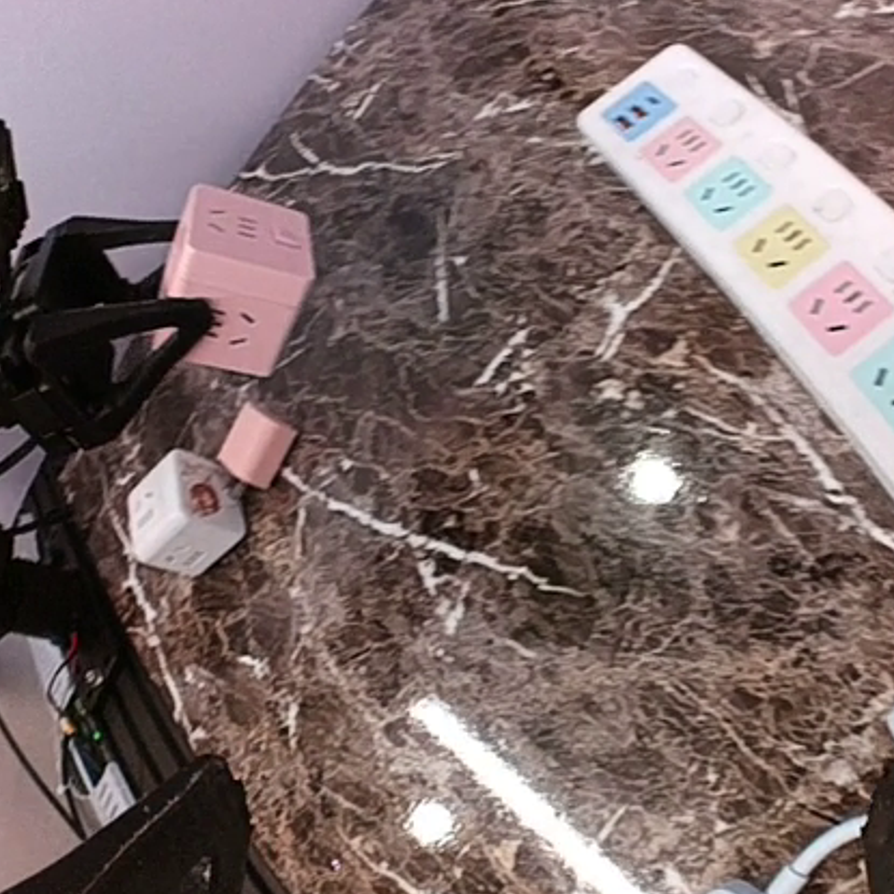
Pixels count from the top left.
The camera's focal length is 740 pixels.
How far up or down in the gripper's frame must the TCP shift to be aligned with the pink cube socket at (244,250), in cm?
up 3.4 cm
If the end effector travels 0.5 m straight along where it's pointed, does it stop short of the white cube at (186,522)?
no
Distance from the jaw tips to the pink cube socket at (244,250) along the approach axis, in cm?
about 23.2 cm
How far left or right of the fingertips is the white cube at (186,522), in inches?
left 8.8 in
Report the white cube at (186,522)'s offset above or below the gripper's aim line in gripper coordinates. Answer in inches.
down 5.3 in
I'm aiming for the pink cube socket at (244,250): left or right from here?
left
